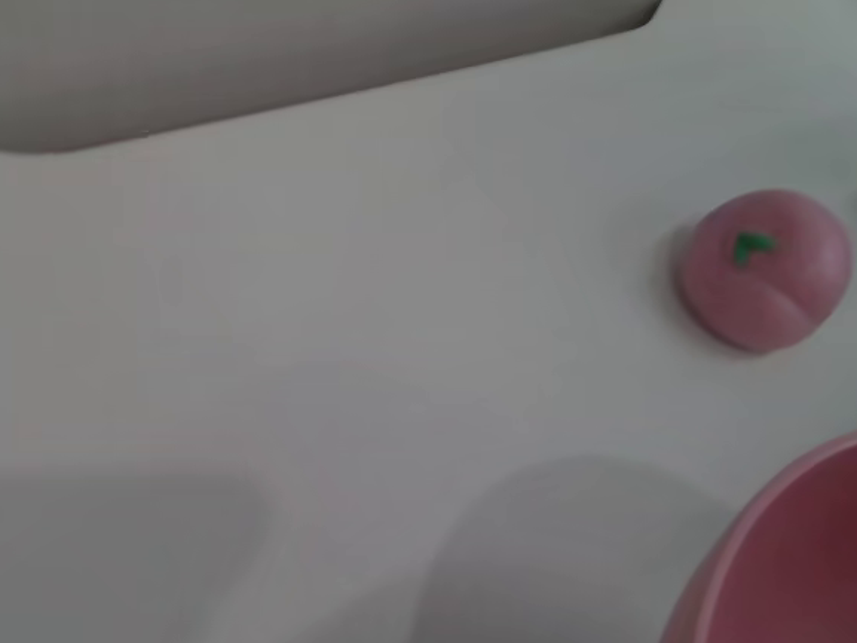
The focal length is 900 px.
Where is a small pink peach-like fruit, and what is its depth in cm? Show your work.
Pixel: (767, 269)
Edge pixels: (705, 327), (825, 208)
Span in pixels = √((825 - 705)² + (327 - 208)²) = 169 px
True span ≈ 6.5 cm
Distance from the camera = focal length · true span / span in pixels = 900 · 6.5 / 169 = 34.6 cm
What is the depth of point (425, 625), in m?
0.272
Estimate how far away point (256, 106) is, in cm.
40.4
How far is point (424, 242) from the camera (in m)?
0.357
